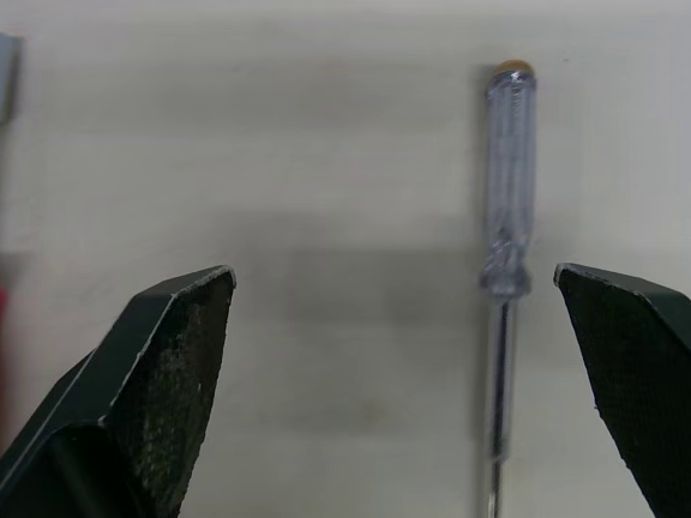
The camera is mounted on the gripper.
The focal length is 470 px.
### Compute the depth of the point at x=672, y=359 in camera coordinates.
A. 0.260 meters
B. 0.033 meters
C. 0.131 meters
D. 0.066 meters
D.

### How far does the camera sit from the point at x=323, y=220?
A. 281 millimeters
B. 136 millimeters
B.

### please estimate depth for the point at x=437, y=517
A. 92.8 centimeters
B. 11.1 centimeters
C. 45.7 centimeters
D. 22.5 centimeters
B.

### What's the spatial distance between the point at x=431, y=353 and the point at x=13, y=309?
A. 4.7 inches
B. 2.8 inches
A.

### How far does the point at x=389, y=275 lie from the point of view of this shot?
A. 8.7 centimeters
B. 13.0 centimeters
B.

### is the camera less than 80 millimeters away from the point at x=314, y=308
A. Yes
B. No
B.

